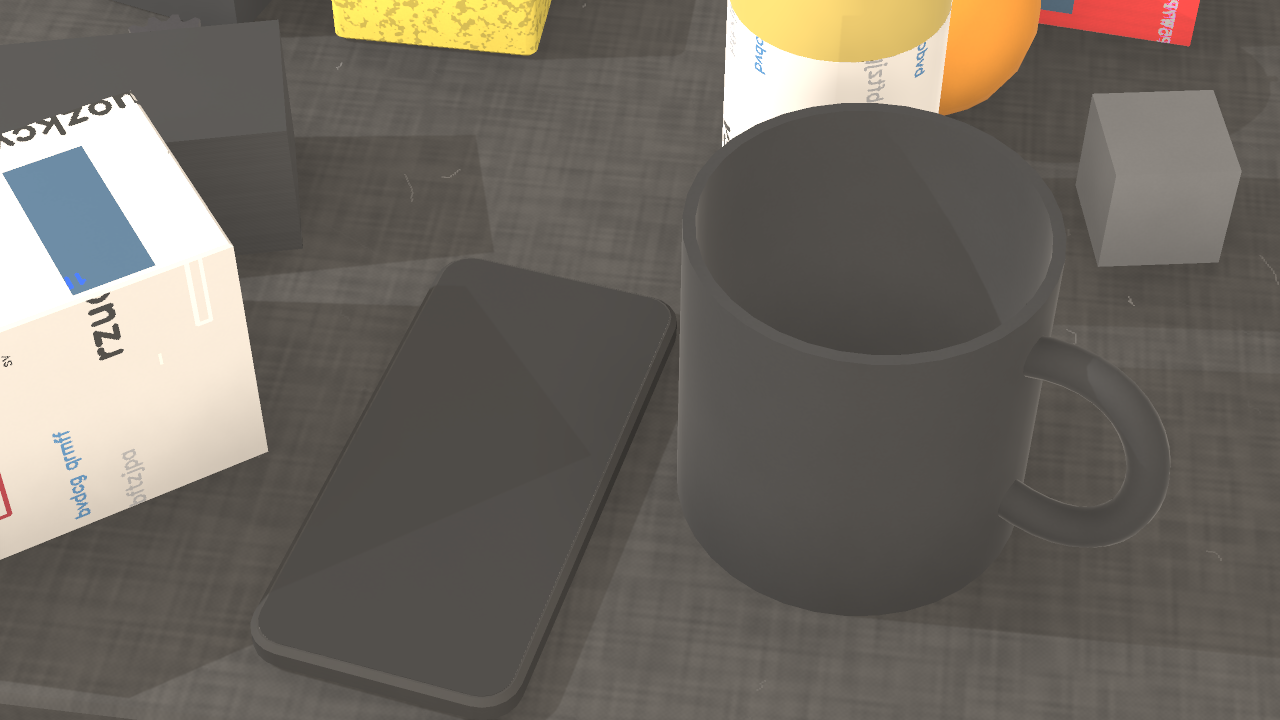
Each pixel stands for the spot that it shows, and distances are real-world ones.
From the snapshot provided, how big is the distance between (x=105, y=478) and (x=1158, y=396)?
274mm

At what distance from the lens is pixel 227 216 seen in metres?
0.642

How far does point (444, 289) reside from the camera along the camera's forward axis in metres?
0.633

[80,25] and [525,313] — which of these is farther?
[80,25]

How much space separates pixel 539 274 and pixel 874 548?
139 mm

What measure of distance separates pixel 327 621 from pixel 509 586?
0.145 ft

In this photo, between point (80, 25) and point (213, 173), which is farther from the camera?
point (80, 25)

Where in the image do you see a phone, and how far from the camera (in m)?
(468, 490), 0.583 m

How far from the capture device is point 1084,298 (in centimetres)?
64.3

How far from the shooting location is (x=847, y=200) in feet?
1.909

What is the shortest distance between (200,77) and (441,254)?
8.2 cm

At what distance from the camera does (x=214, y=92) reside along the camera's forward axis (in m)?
0.635

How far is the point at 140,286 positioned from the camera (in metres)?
0.542

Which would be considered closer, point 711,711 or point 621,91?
point 711,711

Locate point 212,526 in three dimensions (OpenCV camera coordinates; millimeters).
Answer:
(-108, 42, 585)

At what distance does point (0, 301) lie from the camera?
1.755ft

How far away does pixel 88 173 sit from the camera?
565 millimetres

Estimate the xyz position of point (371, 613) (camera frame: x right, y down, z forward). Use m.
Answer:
(-0.064, 0.061, 0.556)

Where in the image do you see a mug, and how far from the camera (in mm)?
[881, 435], 519 mm
